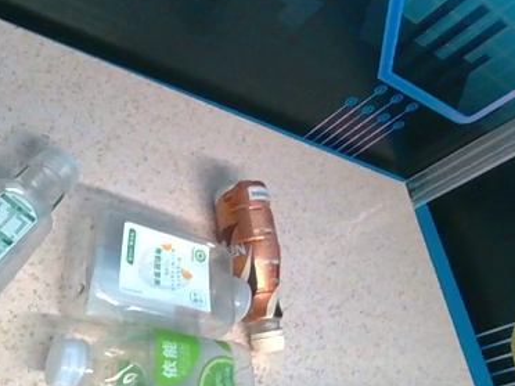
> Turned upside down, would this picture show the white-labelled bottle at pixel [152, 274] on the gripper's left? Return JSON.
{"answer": "no"}
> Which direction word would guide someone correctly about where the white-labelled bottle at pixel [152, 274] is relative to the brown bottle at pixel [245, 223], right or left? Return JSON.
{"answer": "left"}
